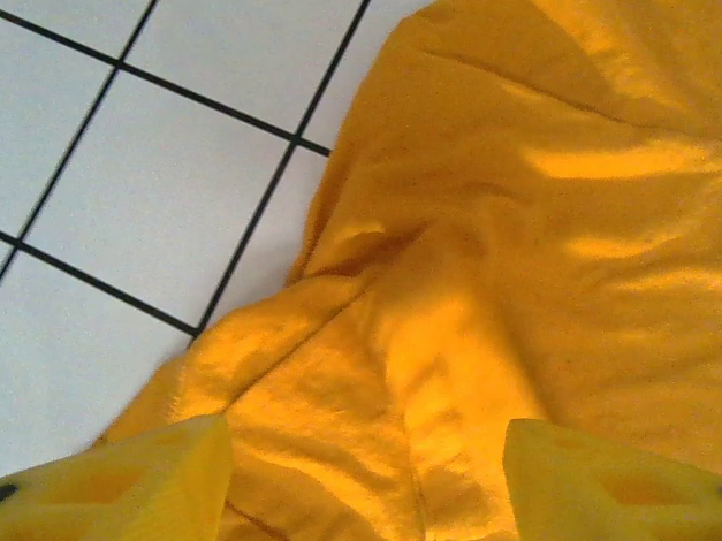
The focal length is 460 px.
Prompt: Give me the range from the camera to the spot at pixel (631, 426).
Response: Roughly 0.183 metres

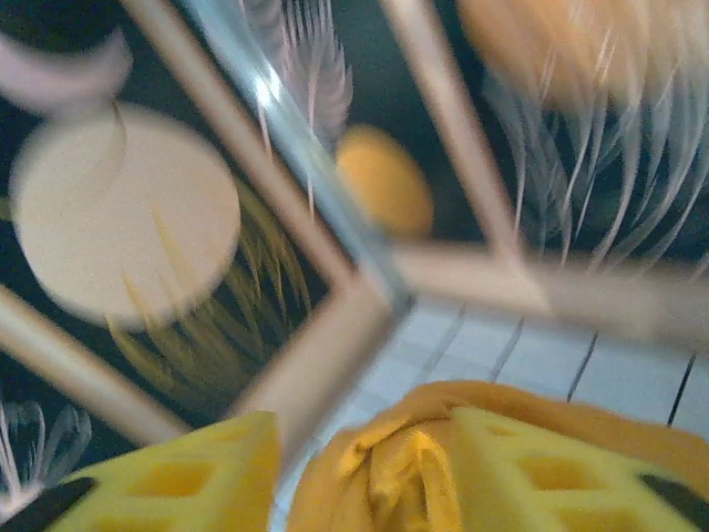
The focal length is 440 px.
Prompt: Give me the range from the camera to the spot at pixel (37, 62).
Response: Roughly 0.452 metres

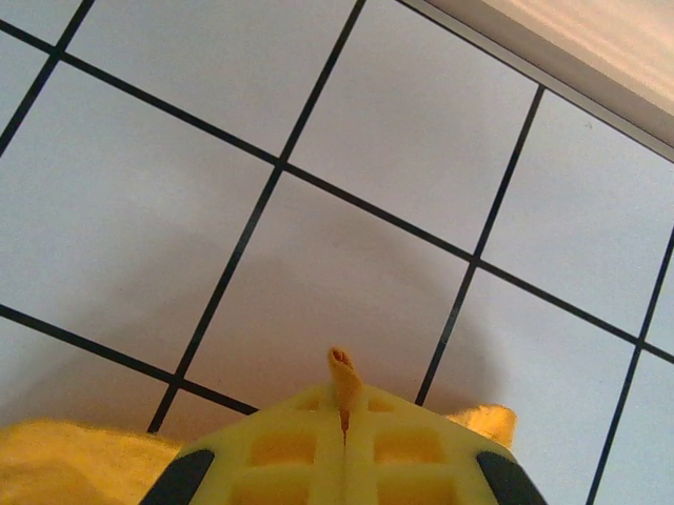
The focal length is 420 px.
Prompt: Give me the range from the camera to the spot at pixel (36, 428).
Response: Roughly 0.152 metres

